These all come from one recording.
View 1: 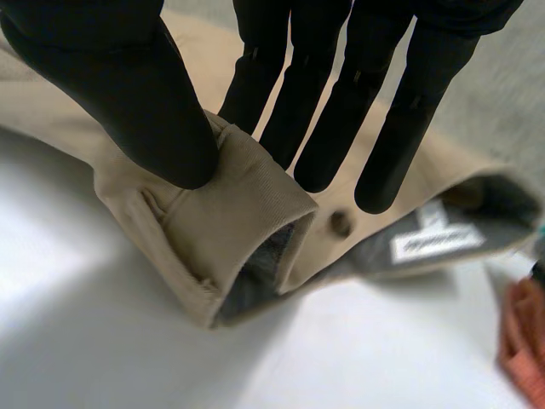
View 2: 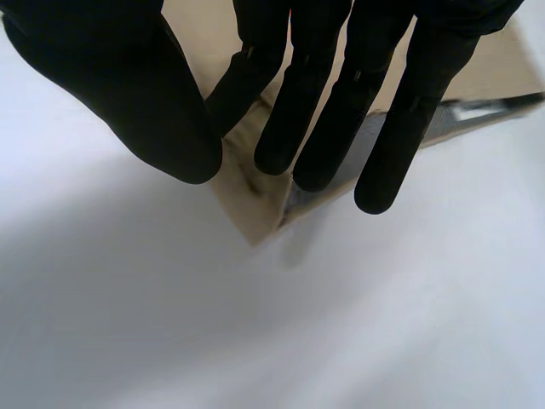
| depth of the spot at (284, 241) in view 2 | 21.2 centimetres |
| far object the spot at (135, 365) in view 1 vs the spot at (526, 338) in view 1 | the spot at (526, 338) in view 1 |
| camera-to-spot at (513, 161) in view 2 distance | 30.4 centimetres |
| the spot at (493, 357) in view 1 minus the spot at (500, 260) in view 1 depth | -18.4 centimetres |
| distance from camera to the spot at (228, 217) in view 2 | 20.1 centimetres |
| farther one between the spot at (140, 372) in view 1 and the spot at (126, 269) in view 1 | the spot at (126, 269) in view 1 |
